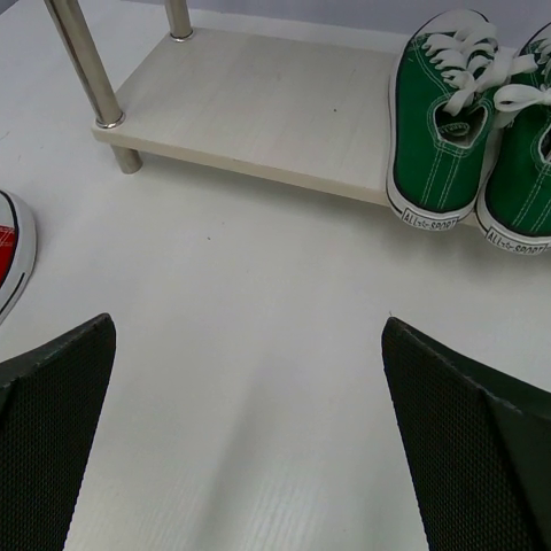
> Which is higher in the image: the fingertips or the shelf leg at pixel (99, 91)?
the shelf leg at pixel (99, 91)
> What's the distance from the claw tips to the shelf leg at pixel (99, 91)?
0.354 m
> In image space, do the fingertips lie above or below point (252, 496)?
above
